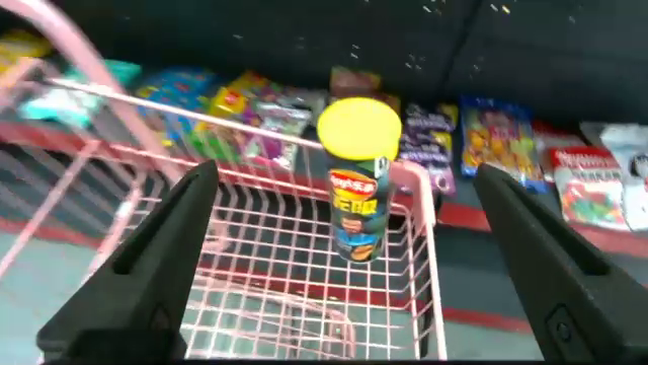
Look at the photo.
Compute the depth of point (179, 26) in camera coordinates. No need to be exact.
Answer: 0.71 m.
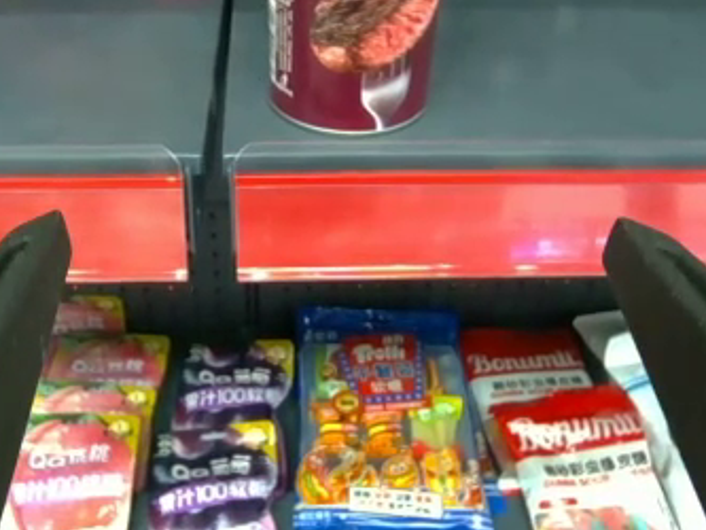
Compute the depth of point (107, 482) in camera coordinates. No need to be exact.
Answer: 0.56 m.
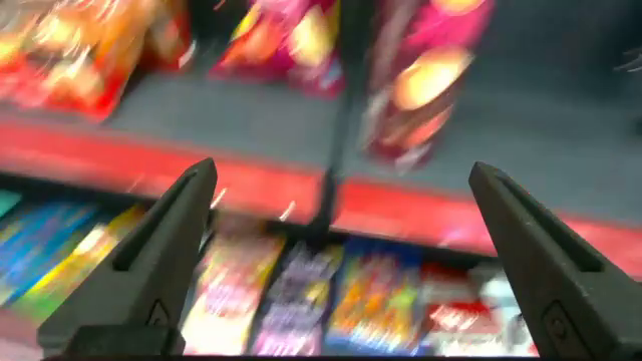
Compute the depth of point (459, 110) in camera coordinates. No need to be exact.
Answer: 0.41 m.
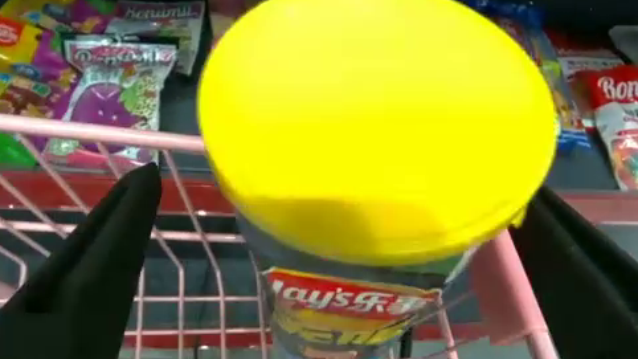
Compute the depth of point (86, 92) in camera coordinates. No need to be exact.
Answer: 0.42 m.
